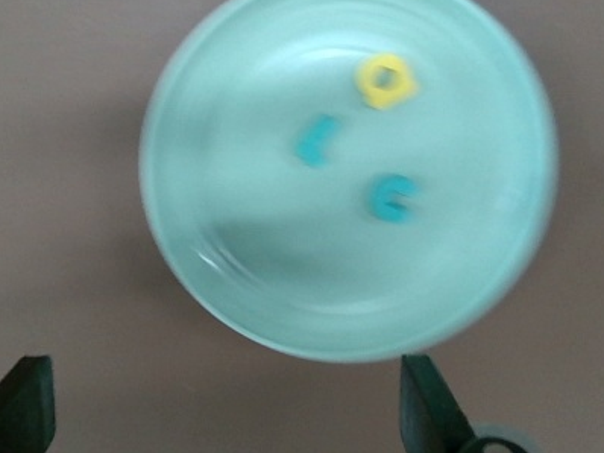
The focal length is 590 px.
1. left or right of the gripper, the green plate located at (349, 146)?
right
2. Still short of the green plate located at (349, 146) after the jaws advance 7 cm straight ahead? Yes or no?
yes
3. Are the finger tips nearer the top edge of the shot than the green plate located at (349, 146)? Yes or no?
no
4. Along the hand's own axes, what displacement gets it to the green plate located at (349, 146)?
right: 5.3 cm, up: 4.9 cm and forward: 14.1 cm
